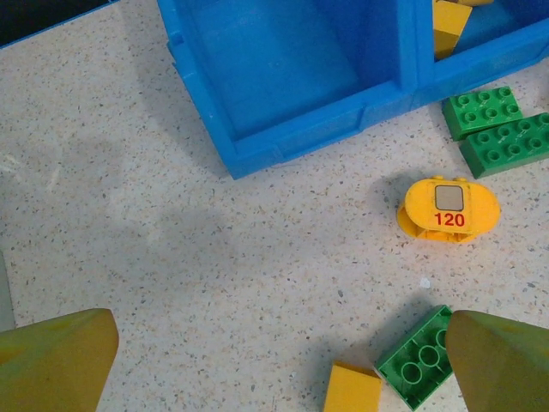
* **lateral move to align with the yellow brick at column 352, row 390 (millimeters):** 47 right
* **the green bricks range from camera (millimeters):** 260
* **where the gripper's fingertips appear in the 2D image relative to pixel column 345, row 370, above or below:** above
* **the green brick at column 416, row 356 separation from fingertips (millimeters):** 172
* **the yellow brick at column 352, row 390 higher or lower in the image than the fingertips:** lower
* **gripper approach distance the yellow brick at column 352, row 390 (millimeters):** 67
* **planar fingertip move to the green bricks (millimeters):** 167 right / 6 up
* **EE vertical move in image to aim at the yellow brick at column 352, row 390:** down
